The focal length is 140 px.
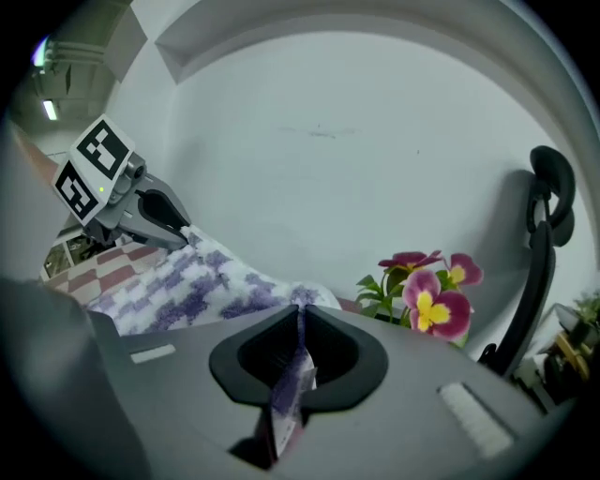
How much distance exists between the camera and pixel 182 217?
0.176 metres

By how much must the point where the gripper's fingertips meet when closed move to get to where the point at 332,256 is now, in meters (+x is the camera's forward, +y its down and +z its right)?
(0.181, -0.012, 0.070)

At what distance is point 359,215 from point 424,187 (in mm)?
134

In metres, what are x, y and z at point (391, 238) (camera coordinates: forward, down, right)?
(0.244, 0.004, 0.171)

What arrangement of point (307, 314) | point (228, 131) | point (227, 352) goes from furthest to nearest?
point (228, 131) > point (307, 314) > point (227, 352)

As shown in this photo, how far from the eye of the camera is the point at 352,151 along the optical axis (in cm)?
22.1

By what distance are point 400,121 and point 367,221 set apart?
19.8 cm

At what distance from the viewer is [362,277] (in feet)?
0.922

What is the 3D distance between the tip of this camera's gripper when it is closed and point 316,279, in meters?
0.209

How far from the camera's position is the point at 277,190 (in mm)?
279

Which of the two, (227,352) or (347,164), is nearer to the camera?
(227,352)

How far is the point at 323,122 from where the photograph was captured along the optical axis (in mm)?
217

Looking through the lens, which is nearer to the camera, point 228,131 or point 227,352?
point 227,352

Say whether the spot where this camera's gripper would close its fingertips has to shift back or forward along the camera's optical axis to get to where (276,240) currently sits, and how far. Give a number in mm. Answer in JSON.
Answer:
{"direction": "forward", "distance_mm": 206}

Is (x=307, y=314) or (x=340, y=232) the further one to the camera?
(x=340, y=232)

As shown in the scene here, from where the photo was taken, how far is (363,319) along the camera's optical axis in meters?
0.080

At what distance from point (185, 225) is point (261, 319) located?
190mm

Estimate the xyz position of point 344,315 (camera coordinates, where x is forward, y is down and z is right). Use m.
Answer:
(0.087, 0.054, 0.029)

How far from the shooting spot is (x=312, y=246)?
0.292m

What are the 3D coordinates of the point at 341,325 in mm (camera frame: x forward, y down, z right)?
(74, 53, 24)

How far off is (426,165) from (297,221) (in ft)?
0.881

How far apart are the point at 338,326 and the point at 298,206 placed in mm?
235

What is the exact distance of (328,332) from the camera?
0.079 m

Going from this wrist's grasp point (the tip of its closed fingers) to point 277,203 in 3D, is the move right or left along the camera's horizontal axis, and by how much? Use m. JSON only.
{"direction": "left", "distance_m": 0.043}

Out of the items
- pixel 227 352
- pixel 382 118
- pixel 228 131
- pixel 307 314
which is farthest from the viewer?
pixel 228 131

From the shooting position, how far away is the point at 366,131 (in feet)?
0.666

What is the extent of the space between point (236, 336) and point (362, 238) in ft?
0.833
